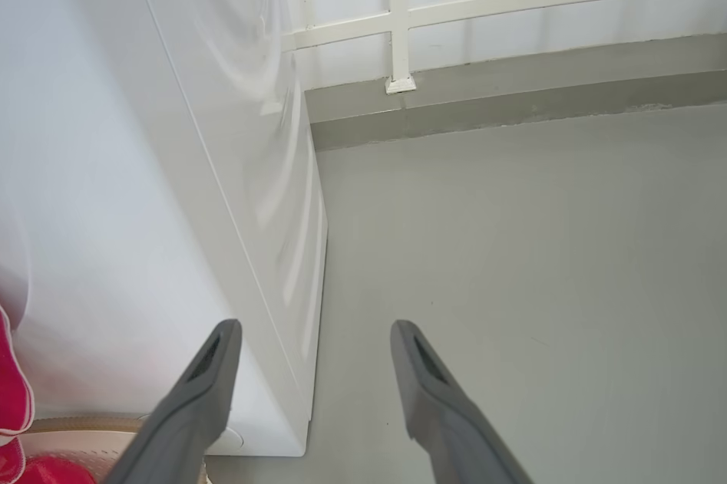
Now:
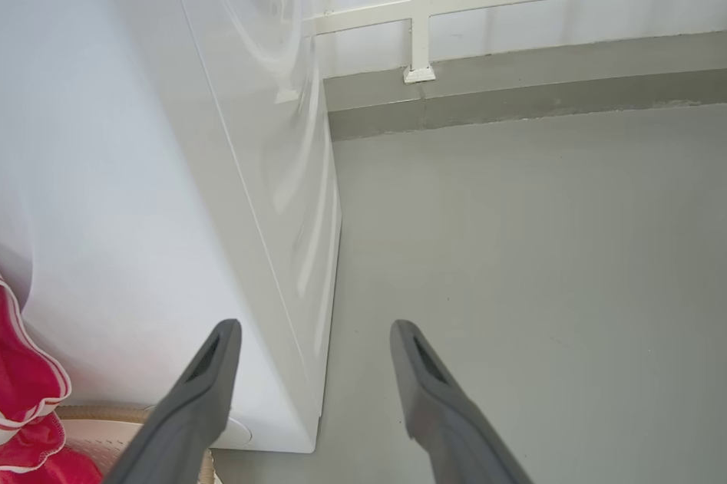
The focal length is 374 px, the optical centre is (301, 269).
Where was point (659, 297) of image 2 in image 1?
[633, 295]
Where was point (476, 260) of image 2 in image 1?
[458, 264]
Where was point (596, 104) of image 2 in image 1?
[572, 110]
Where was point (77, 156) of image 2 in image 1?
[67, 183]
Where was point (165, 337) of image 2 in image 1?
[155, 347]
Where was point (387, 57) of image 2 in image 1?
[370, 68]
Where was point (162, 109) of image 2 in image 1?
[145, 139]
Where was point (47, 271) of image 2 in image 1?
[40, 288]
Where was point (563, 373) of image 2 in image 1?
[543, 371]
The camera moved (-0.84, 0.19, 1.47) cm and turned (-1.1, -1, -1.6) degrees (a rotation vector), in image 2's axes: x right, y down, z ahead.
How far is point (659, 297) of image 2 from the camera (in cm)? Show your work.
In image 1: (633, 295)
Lens distortion: too large to triangulate
Estimated depth ~ 44.5 cm
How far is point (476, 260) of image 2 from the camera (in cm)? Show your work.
In image 1: (458, 264)
Lens distortion: small
Without the rotation = (458, 264) rotated by (1.1, 1, 1.6) degrees = (466, 261)
Parallax in x = 466 - 476 = -10 px
Pixels from centre = 466 - 301 = 165 px
Depth = (focal length * move right - pixels from centre * move ahead) / parallax = (374 * (-0.84) - 165 * 1.47) / (-10) = (-314.16 - 242.55) / (-10) = -556.71 / (-10) = 55.7 cm
